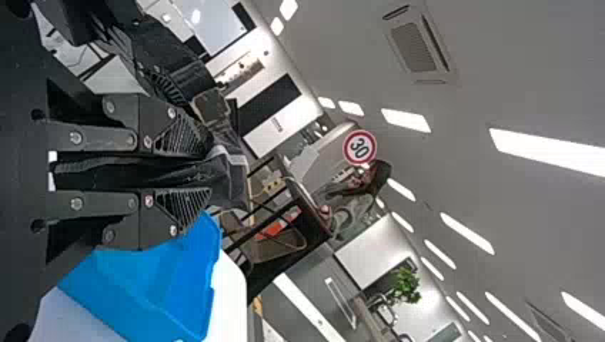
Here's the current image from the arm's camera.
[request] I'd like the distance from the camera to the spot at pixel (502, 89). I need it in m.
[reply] 2.50 m.
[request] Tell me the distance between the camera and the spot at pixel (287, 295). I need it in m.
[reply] 3.65 m.
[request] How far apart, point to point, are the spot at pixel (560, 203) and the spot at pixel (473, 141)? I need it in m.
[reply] 0.94 m.
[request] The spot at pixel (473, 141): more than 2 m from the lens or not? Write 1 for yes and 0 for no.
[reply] 1
